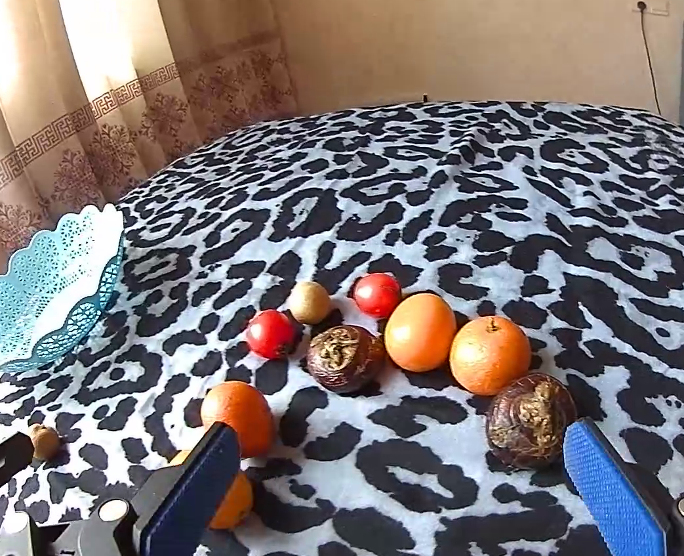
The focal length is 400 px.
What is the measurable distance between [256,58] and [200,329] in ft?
5.13

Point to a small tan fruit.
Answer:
(44, 440)

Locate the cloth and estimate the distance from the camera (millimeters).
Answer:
(471, 190), 323 millimeters

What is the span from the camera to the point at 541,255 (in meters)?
0.25

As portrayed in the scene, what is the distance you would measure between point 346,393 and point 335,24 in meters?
1.70

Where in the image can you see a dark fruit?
(529,420)

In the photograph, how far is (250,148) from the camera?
0.55 meters

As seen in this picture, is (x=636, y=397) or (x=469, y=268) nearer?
(x=636, y=397)

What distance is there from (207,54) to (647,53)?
1.66m

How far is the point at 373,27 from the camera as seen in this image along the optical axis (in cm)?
144.6

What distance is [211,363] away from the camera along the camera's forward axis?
0.833 feet

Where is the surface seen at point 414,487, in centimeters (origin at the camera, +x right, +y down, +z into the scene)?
(3.0, 9.4, 16.2)

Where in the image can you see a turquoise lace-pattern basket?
[44,296]

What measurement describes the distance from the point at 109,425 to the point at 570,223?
364 mm

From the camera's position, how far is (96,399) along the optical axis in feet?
0.83

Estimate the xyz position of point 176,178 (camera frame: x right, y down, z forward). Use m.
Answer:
(-0.239, -0.142, 0.531)

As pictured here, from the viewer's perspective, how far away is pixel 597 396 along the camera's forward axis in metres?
0.17

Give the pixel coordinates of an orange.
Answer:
(237,417)

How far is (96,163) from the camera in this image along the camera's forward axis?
0.77 meters

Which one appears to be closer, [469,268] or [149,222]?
[469,268]

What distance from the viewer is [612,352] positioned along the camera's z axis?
0.18 m
